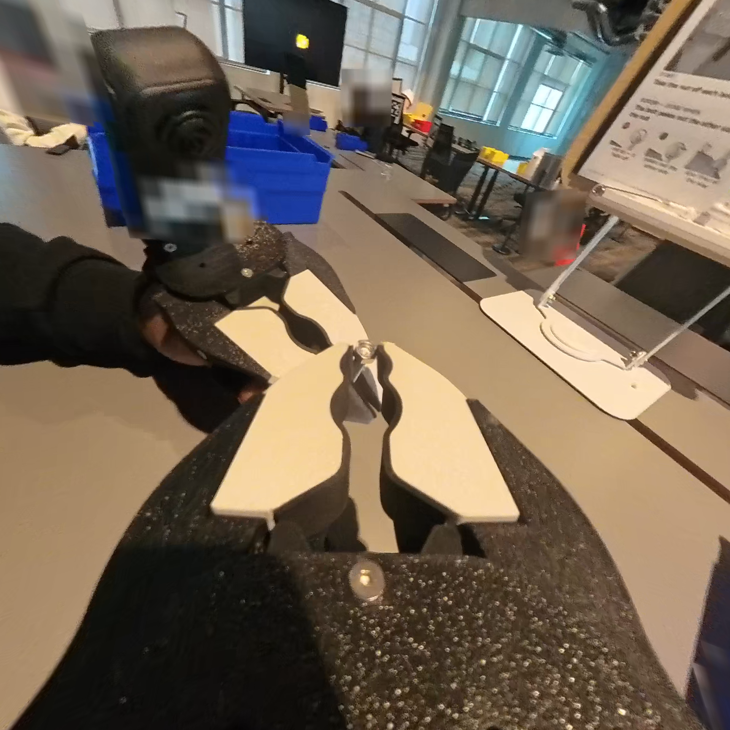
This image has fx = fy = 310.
### Tell me which of point [464, 537] and point [239, 28] is more distant from the lens.
Point [239, 28].

### depth from camera for point [671, 343]
About 1463 millimeters.

### At what distance from the camera does point [7, 127] appear?
About 655 millimeters.

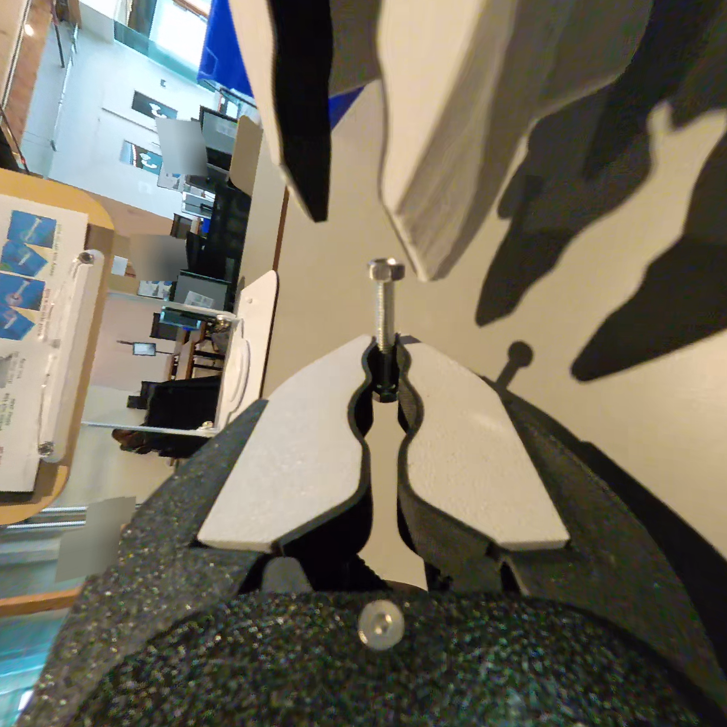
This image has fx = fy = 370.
### Tell me which of point [355, 490] and point [579, 613] is more distant from the lens.
Point [355, 490].

### depth from camera for point [483, 533]
About 64 millimeters.

### At what distance from the camera does point [493, 508] appear?
About 68 millimeters.

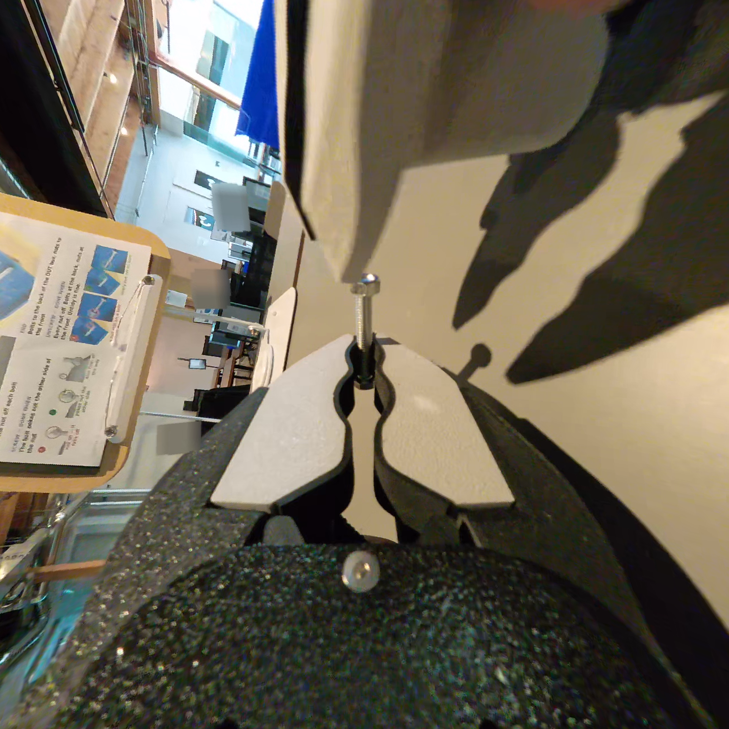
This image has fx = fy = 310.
### Tell me which of point [90, 483] and point [633, 413] is more distant from the lens.
Point [90, 483].

### depth from camera for point [149, 21]
About 4937 millimeters.

### At what distance from the camera does point [509, 295] appear?
About 120 millimeters.

